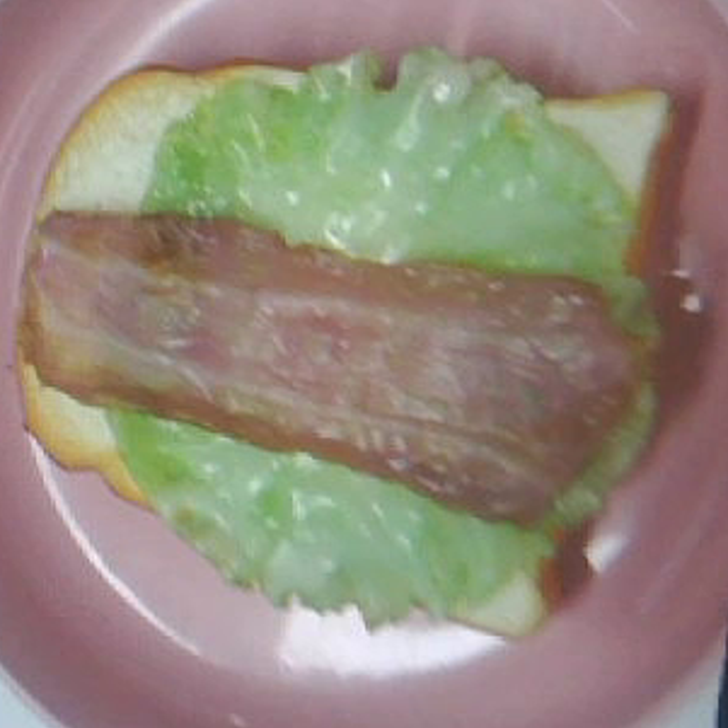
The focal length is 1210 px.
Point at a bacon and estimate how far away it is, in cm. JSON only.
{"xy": [465, 385], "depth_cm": 22.9}
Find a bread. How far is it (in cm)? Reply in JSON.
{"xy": [100, 172], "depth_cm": 26.4}
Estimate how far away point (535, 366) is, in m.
0.222
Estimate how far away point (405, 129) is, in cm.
23.4
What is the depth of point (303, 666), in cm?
27.2
